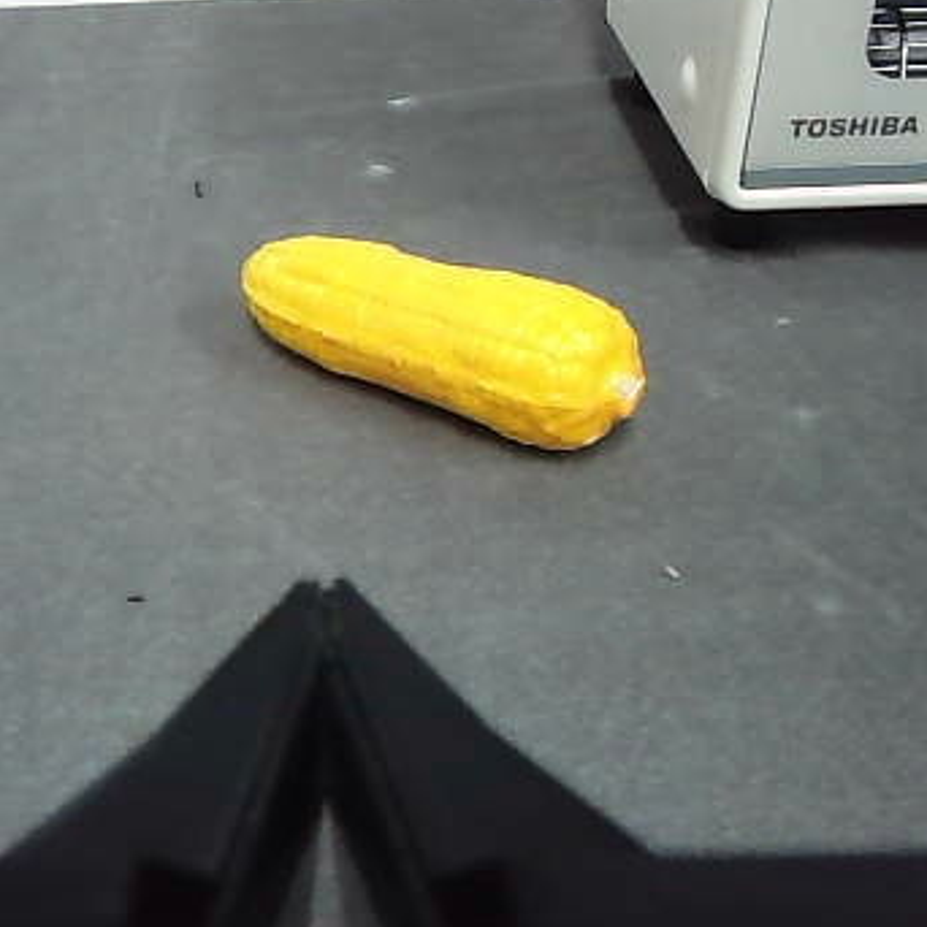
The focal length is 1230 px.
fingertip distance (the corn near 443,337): 23cm
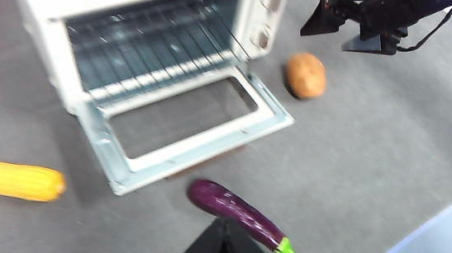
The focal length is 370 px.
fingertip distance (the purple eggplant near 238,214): 38cm
